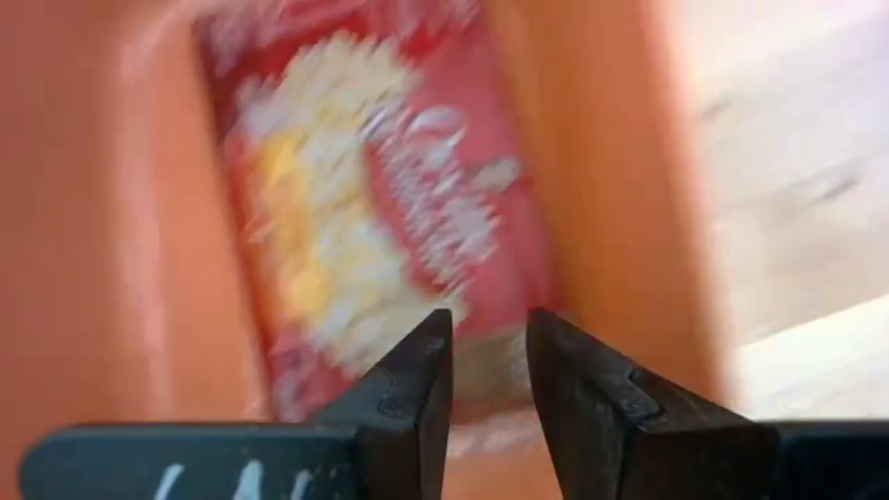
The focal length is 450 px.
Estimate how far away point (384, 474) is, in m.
0.043
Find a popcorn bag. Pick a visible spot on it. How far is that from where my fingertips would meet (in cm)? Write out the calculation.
Where the fingertips would meet: pixel (489, 333), depth ≈ 11.0 cm
Popcorn bag: pixel (391, 231), depth ≈ 16.1 cm
Forward = object depth - fingertip depth = 16.1 - 11.0 = 5.1 cm
Right of the fingertips ≈ -3.0 cm
Down from the fingertips ≈ -2.7 cm
Distance = sqrt(forward^2 + right^2 + down^2) = sqrt(5.1^2 + (-3.0)^2 + (-2.7)^2) = 6.5 cm
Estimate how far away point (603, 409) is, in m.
0.064
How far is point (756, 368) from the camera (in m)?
0.157
